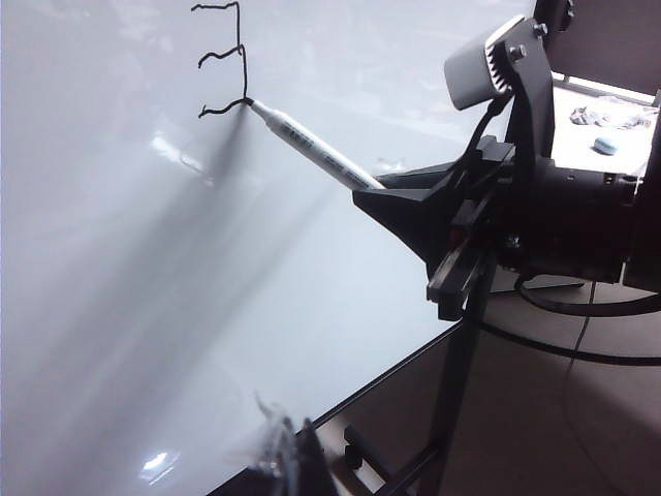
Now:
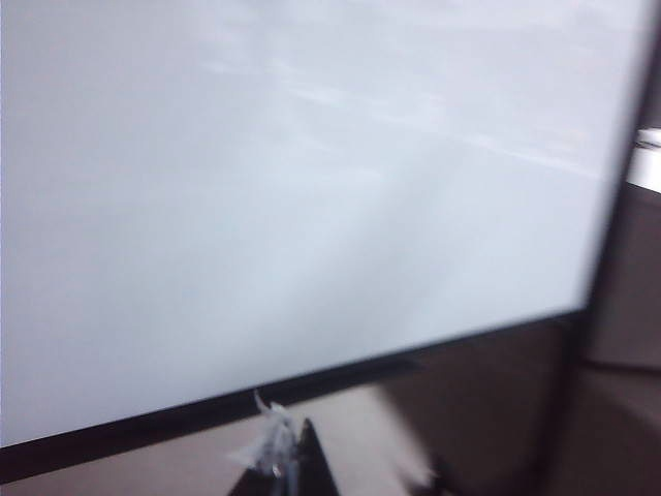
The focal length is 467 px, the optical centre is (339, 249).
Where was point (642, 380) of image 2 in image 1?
[523, 304]
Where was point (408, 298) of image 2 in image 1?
[298, 394]
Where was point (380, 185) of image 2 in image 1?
[244, 318]
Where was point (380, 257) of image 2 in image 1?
[260, 377]
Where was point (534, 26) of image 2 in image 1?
[388, 109]
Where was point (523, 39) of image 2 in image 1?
[377, 126]
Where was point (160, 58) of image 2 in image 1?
out of view
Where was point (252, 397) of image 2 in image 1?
out of view
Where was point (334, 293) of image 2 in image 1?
[214, 429]
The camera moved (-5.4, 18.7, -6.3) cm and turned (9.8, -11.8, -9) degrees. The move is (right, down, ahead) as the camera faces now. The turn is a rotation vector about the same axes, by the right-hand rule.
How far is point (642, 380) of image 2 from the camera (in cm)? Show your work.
Same point in image 1: (523, 304)
Lens distortion: small
With the camera's turn undone = (523, 304) rotated by (-9.8, 11.8, 9) degrees = (637, 440)
Disparity in y = 440 − 380 = 60 px
Pixels from centre = 440 − 249 = 191 px
Depth = (focal length × move down − pixels from centre × move ahead) ÷ disparity = (467 × 18.7 − 191 × (-6.3)) ÷ 60 = (8732.9 − (-1203.3)) ÷ 60 = 9936.2 ÷ 60 = 165.6 cm
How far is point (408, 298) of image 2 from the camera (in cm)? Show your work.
Same point in image 1: (298, 394)
Lens distortion: small
With the camera's turn undone = (298, 394) rotated by (-9.8, 11.8, 9) degrees = (364, 486)
Disparity in y = 486 − 298 = 188 px
Pixels from centre = 486 − 249 = 237 px
Depth = (focal length × move down − pixels from centre × move ahead) ÷ disparity = (467 × 18.7 − 237 × (-6.3)) ÷ 188 = (8732.9 − (-1493.1)) ÷ 188 = 10226 ÷ 188 = 54.4 cm
